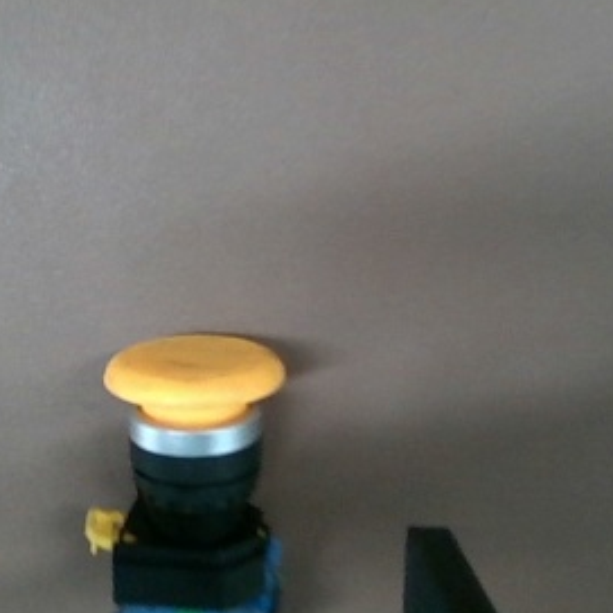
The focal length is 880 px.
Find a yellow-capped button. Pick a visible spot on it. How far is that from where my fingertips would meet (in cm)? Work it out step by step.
Where the fingertips would meet: pixel (157, 546), depth ≈ 16.4 cm
Yellow-capped button: pixel (192, 381), depth ≈ 18.5 cm
Forward = object depth − fingertip depth = 18.5 − 16.4 = 2.1 cm
Right of the fingertips ≈ 0.6 cm
Down from the fingertips ≈ -2.7 cm
Straight-line distance = √(forward² + right² + down²) = √(2.1² + 0.6² + (-2.7)²) = 3.5 cm
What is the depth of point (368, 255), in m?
0.205
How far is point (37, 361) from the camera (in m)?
0.218
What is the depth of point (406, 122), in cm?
20.1
